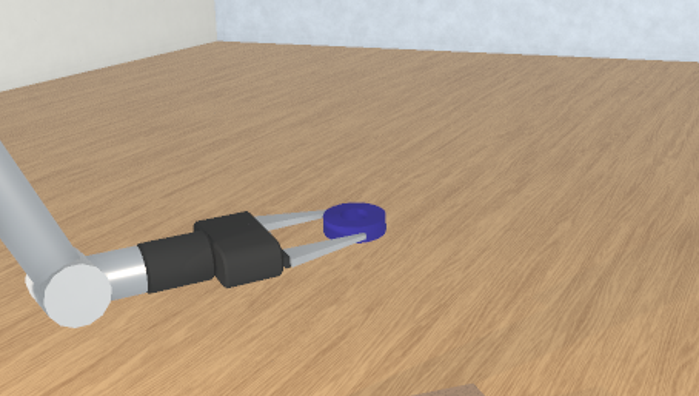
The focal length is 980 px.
Between point [624, 211] and point [376, 144], the one lying at greater depth is point [376, 144].
The z-distance from the camera to point [122, 124] is 2.92 meters.
The camera sees point [579, 279] at a depth of 1.61 meters.
